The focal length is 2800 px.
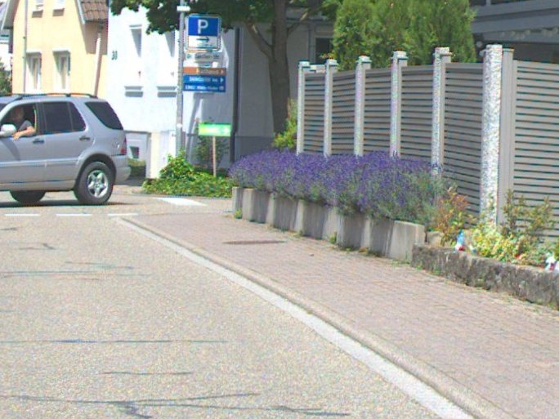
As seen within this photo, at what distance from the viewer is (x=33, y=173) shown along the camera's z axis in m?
43.7

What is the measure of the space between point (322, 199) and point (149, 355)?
1690 centimetres

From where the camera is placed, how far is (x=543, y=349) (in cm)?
1690

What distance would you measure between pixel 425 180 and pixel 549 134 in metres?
1.64

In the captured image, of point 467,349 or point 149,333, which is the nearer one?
point 467,349

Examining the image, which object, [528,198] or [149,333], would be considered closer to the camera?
[149,333]

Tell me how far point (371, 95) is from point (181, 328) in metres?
15.8

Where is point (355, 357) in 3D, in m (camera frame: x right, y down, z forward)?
(0.46, 0.89, 16.96)

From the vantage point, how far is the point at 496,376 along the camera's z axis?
50.6 ft

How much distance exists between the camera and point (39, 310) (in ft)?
68.5

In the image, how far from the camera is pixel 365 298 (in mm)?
21643

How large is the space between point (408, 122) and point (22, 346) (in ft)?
48.7

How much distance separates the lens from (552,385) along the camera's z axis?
48.9 feet

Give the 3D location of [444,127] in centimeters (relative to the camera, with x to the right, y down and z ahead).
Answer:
(176, -88, 2986)

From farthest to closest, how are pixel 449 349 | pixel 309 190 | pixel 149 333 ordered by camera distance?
pixel 309 190 → pixel 149 333 → pixel 449 349

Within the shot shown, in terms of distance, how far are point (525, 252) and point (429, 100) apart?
246 inches

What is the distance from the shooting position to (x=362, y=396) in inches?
575

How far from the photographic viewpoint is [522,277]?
22428 millimetres

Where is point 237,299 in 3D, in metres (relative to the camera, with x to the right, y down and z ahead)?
(-0.33, 0.70, 22.04)

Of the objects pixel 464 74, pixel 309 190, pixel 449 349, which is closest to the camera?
pixel 449 349

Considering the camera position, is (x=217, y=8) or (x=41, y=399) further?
(x=217, y=8)

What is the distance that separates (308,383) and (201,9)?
3887 cm

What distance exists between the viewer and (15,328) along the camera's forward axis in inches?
754
